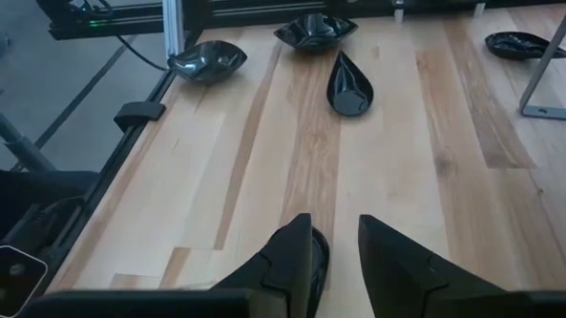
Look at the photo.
gripper tip distance to the black plate located at [315, 32]: 0.368 m
